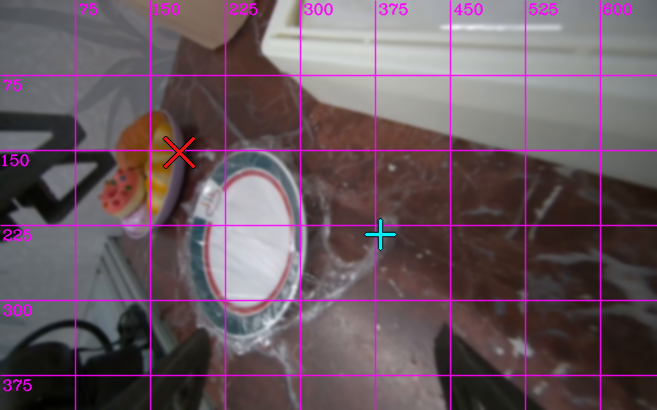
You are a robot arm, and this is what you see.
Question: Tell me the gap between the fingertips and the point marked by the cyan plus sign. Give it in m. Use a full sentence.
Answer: The straight-line distance between the gripper tips and the point marked by the cyan plus sign is 0.101 meters.

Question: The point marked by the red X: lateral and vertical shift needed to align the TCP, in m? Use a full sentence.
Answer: Before approaching the point marked by the red X, the arm must first move 0.208 meters to the left and 0.004 meters up.

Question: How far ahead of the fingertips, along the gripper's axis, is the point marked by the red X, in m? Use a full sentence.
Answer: Depth-wise, along the approach, the point marked by the red X lies in front of the fingers by 0.267 meters.

